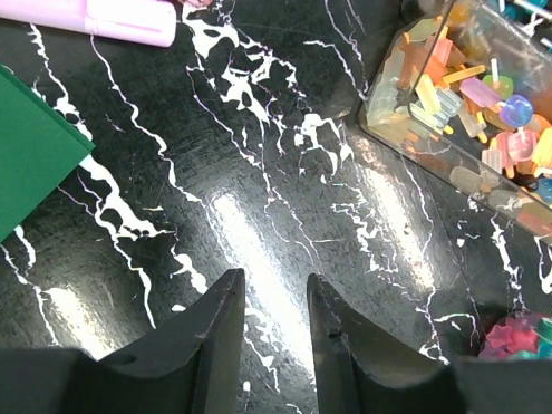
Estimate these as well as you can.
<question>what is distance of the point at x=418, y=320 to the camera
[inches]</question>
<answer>12.5 inches</answer>
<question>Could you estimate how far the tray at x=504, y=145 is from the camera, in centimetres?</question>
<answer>32.7 centimetres</answer>
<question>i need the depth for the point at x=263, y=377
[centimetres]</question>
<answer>28.2 centimetres</answer>
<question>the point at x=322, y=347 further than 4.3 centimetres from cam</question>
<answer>Yes</answer>
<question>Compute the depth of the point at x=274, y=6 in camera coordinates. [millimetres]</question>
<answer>274 millimetres</answer>
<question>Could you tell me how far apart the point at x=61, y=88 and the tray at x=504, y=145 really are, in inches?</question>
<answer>11.9 inches</answer>
